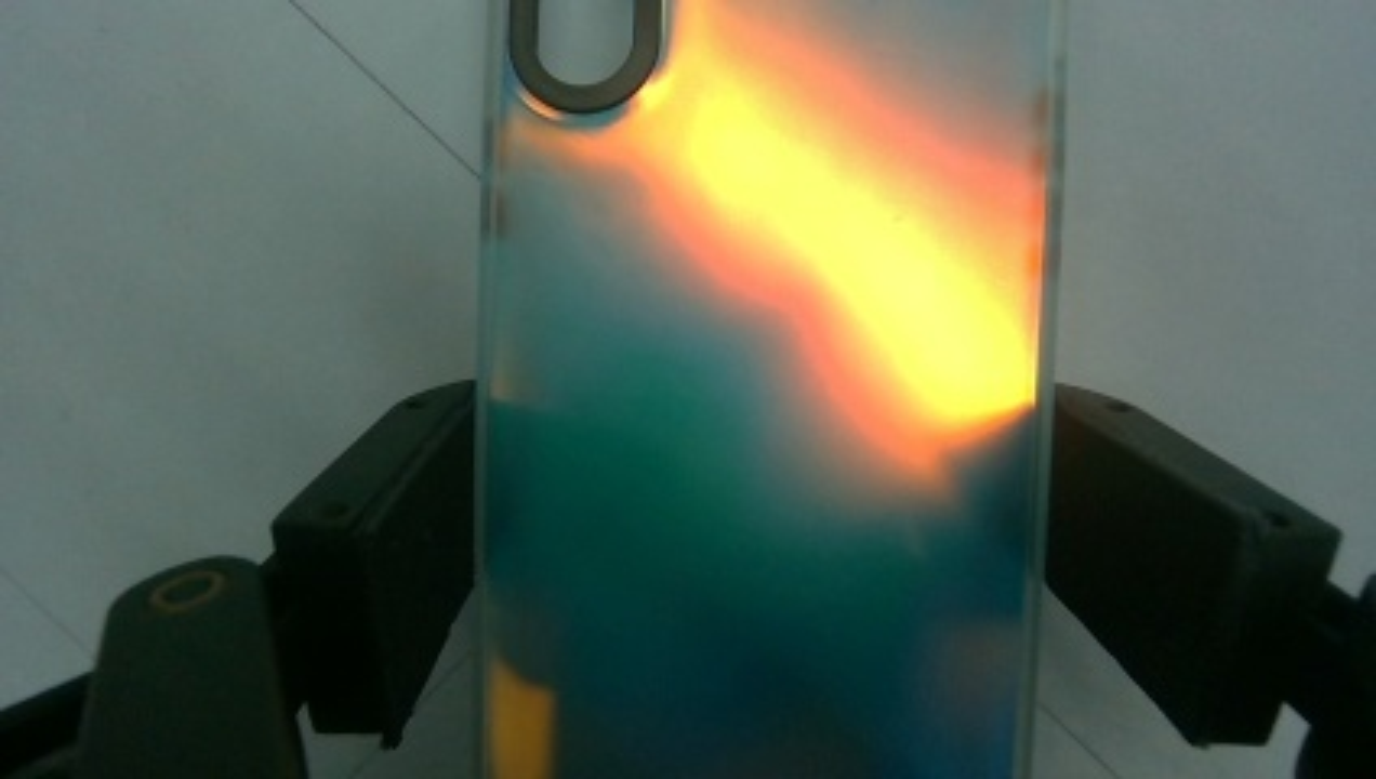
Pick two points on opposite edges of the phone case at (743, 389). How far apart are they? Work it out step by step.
Actual size ≈ 6.6 cm
Edges: (481, 389), (1046, 389)
Size in the image = 1046 - 481 = 565 px
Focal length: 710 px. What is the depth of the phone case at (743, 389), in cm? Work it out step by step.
Depth = focal length × actual size / size in the image = 710 × 6.6 / 565 = 8.3 cm
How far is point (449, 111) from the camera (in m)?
0.102
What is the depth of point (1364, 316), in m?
0.099
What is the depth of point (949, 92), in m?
0.082
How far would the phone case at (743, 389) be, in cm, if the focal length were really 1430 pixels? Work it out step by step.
Depth = focal length × actual size / size in the image = 1430 × 6.6 / 565 = 16.7 cm
